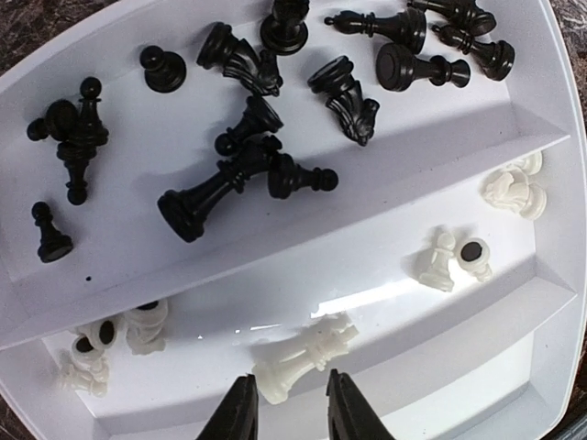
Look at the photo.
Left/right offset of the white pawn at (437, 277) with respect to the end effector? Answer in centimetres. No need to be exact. Just about 6 cm right.
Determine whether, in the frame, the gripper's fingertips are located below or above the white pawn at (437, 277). In the frame, the gripper's fingertips are below the white pawn at (437, 277).
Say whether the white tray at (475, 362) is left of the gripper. No
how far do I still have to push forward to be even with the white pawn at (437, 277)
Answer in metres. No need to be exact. 0.04 m more.
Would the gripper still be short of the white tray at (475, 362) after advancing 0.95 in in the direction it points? No
